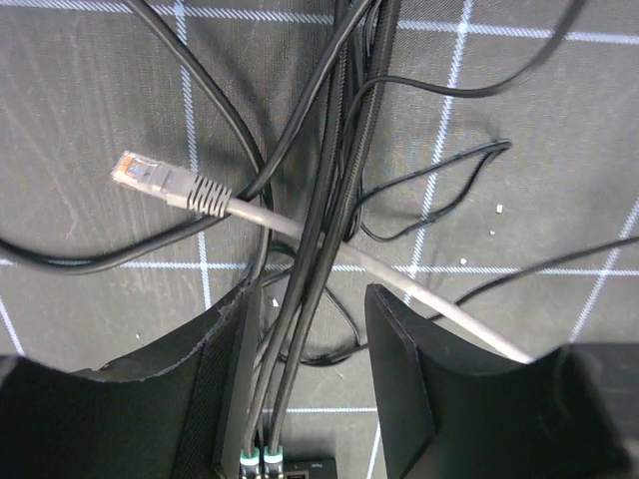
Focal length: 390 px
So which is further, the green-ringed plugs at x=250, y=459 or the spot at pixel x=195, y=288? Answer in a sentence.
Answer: Between the green-ringed plugs at x=250, y=459 and the spot at pixel x=195, y=288, the more distant from the lens is the green-ringed plugs at x=250, y=459.
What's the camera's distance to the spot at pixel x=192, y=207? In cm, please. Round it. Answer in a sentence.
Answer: The spot at pixel x=192, y=207 has a depth from the camera of 15 centimeters.
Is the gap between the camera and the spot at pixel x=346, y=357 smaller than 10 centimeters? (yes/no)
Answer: no
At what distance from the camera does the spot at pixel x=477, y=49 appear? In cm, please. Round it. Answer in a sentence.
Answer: The range from the camera to the spot at pixel x=477, y=49 is 15 centimeters.
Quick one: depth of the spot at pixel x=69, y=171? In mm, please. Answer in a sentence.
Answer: Along the camera's viewing axis, the spot at pixel x=69, y=171 is 165 millimeters out.
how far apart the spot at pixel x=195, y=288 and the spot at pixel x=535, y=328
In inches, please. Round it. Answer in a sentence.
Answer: The vector from the spot at pixel x=195, y=288 to the spot at pixel x=535, y=328 has a length of 8 inches.
